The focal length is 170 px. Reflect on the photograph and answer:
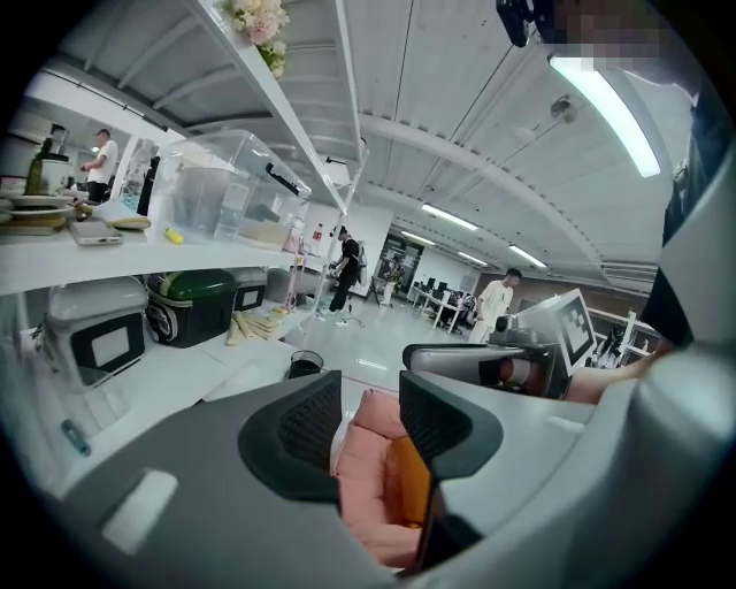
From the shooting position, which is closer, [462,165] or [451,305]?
[462,165]

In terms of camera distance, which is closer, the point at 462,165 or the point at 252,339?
the point at 252,339

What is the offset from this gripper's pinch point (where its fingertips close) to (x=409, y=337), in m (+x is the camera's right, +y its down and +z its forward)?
(0.756, 0.838, 3.081)

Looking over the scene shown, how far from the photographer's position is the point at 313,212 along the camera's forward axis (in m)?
4.652

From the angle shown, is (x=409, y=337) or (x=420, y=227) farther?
(x=420, y=227)

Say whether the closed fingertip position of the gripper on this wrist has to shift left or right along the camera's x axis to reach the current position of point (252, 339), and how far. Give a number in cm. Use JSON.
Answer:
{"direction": "left", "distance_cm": 51.6}

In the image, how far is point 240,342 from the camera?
602 mm

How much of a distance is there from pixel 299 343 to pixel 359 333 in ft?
3.475

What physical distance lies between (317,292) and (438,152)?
217.3 centimetres

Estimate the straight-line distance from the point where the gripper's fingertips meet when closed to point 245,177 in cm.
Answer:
57.2

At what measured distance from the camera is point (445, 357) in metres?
0.134

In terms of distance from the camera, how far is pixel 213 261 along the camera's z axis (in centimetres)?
31.2

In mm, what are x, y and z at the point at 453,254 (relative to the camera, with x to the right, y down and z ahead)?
(2572, -1111, 4962)

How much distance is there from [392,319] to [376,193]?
2.954 m

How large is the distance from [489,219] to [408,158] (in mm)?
2194

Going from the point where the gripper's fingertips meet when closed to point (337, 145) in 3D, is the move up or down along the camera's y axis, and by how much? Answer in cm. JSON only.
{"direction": "up", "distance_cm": 111.3}

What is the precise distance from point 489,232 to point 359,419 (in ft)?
15.492

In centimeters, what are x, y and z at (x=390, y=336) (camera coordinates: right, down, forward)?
(35.9, 79.8, 295.7)

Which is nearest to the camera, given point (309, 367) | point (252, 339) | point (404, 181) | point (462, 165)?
point (252, 339)

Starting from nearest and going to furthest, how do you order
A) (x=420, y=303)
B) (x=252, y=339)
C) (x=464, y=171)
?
(x=252, y=339), (x=464, y=171), (x=420, y=303)

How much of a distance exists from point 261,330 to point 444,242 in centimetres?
496.3

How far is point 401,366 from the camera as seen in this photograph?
210.2 cm

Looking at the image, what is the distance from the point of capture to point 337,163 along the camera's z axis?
3.549 meters

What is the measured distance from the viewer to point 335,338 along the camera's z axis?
7.413ft

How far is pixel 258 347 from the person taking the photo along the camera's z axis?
640 millimetres

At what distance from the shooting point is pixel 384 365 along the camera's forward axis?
2.011m

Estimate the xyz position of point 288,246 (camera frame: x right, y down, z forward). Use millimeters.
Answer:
(-381, -206, 751)
